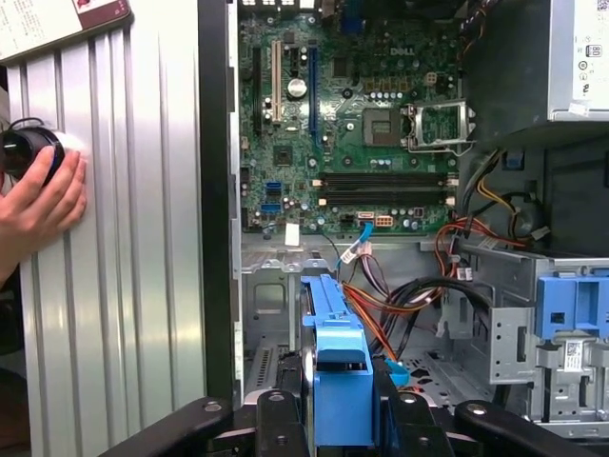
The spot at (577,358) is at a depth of 290 mm.
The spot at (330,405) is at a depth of 130 mm.
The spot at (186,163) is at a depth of 433 mm.
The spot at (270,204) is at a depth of 419 mm.
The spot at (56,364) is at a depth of 441 mm.
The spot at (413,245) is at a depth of 440 mm.
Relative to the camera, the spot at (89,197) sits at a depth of 434 mm.
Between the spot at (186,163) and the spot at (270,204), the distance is 111 mm.
